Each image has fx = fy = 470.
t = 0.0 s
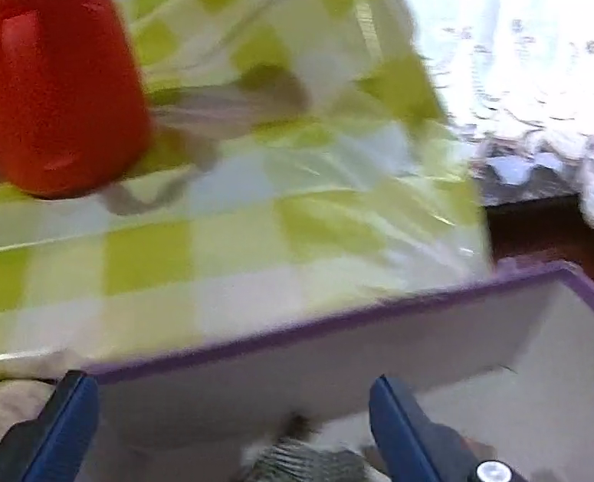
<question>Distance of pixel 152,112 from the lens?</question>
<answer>approx. 406 millimeters</answer>
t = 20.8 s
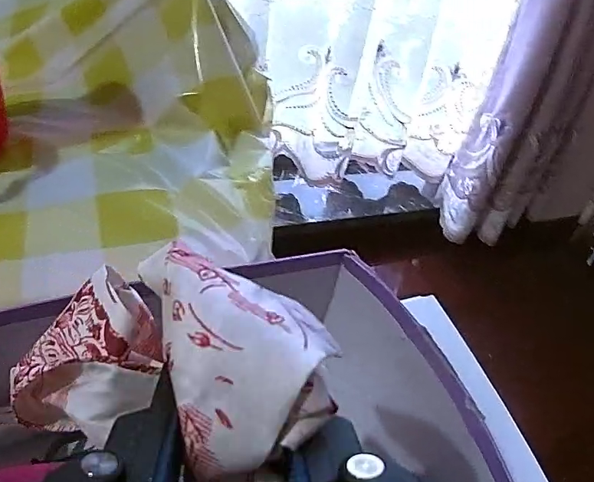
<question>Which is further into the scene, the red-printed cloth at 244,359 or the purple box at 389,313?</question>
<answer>the purple box</answer>
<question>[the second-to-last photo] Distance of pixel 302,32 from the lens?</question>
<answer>approx. 391 millimeters</answer>
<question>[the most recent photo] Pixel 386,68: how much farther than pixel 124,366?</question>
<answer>approx. 957 millimeters</answer>
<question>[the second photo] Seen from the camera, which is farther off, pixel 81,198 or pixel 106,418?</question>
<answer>pixel 81,198</answer>
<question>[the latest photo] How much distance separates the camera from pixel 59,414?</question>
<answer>approx. 121 millimeters</answer>
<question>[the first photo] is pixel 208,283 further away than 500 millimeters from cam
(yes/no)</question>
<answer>no</answer>
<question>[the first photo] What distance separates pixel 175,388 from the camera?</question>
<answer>approx. 230 millimeters</answer>
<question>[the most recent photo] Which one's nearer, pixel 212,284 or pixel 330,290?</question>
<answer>pixel 212,284</answer>
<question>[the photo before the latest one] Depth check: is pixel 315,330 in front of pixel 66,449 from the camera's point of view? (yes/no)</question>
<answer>no</answer>
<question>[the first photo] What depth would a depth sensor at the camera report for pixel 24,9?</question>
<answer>approx. 231 millimeters</answer>
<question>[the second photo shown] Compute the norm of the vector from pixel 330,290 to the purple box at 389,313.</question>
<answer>approx. 56 millimeters</answer>
